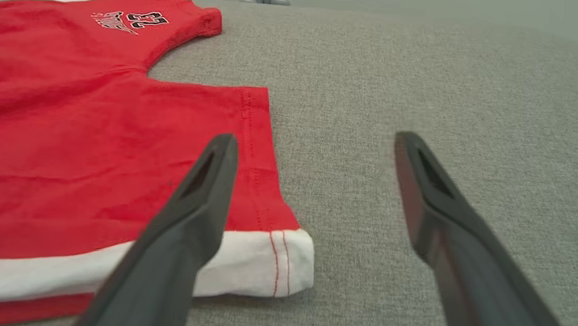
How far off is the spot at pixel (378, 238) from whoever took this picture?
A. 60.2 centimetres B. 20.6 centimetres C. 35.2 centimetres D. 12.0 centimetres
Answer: B
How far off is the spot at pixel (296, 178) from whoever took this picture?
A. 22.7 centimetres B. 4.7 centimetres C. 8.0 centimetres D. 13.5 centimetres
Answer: A
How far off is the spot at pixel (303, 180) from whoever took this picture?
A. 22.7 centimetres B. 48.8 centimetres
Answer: A
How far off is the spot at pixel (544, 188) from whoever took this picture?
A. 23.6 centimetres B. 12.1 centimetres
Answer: A
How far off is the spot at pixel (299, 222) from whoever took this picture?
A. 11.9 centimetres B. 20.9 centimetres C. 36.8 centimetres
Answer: B
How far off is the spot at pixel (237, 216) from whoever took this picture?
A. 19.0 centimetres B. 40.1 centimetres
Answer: A
